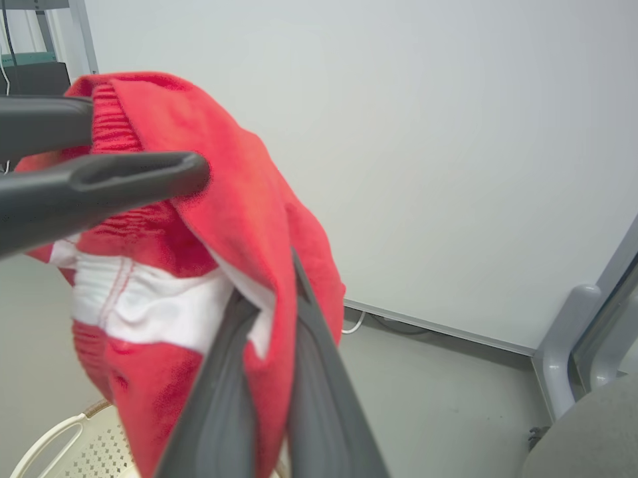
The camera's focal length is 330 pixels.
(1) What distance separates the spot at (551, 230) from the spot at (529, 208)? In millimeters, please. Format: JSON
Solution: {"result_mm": 49}
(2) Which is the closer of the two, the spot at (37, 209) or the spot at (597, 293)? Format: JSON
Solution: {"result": "spot at (37, 209)"}
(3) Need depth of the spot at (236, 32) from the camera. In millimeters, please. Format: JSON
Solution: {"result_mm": 515}
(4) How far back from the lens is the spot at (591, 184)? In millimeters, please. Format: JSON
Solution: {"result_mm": 497}
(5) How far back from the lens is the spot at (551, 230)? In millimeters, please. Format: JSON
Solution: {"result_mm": 541}
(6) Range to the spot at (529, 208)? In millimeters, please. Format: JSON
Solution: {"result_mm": 535}
